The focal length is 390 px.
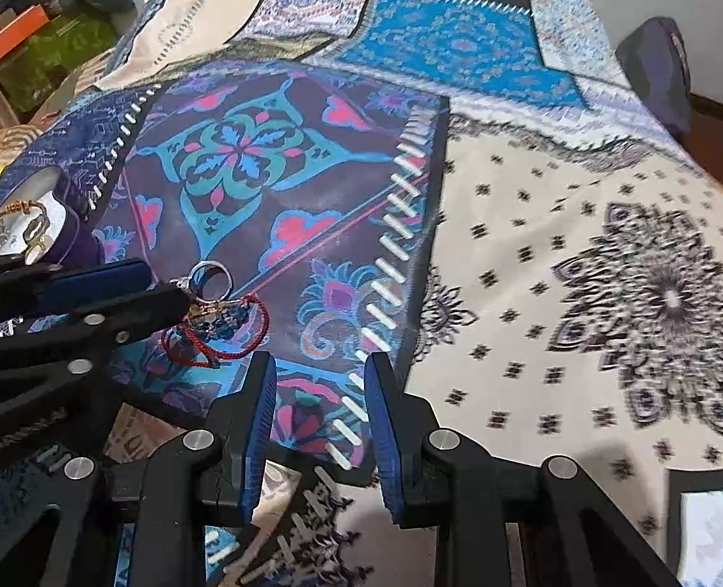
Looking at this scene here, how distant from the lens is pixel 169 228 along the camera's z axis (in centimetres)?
19.0

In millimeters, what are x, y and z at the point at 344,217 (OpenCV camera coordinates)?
(-7, -35, 177)

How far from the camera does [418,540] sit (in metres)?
0.098

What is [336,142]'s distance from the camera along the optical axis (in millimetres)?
195

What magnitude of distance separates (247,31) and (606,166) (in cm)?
48.3

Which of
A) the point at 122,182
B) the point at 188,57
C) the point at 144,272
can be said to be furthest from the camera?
the point at 188,57

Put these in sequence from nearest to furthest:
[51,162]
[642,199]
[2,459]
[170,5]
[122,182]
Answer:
[2,459] → [642,199] → [122,182] → [51,162] → [170,5]

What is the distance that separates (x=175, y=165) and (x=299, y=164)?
7.6cm

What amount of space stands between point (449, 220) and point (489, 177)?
0.030 metres

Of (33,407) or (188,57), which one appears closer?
(33,407)

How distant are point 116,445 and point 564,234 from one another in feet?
0.697

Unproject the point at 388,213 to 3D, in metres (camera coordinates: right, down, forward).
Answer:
(0.013, -0.036, 0.176)

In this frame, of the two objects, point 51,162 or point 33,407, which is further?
point 51,162

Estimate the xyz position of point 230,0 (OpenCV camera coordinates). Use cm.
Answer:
(-19.1, -45.6, 46.7)

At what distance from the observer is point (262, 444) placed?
8.7cm

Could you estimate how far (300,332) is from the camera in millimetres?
169

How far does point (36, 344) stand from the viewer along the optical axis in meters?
0.090

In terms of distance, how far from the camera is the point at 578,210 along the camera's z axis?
0.503 feet

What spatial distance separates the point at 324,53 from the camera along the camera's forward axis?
32.0cm

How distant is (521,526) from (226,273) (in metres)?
0.160

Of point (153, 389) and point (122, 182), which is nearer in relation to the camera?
point (153, 389)

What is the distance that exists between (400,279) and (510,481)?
11.0 cm

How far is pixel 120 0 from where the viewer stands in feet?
3.523
